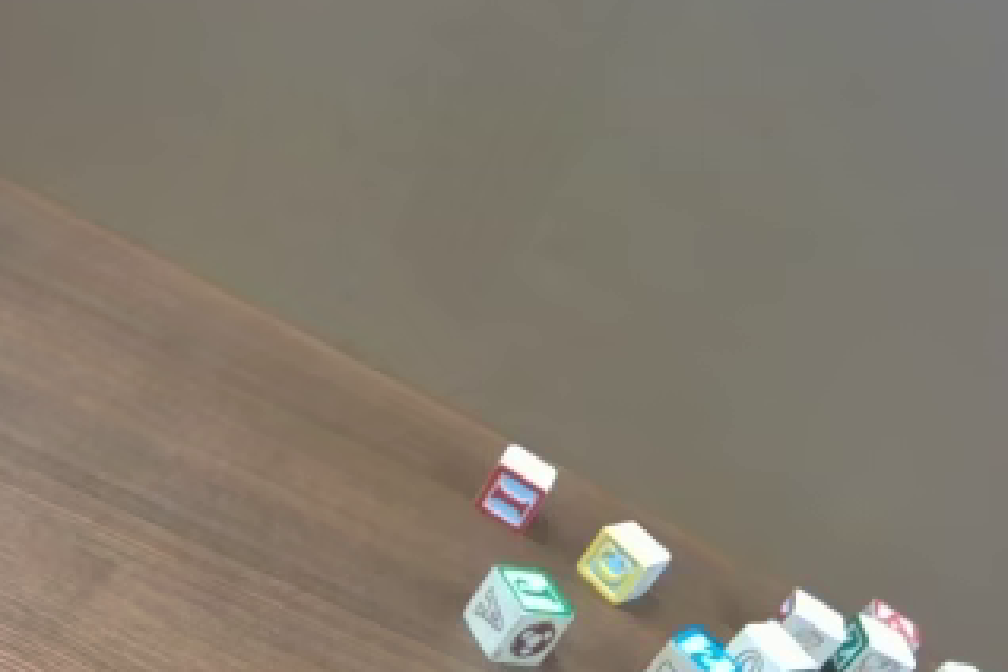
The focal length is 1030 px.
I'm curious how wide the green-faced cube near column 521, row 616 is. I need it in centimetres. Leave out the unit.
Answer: 4.0
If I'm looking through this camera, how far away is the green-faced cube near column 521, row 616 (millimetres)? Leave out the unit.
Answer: 426
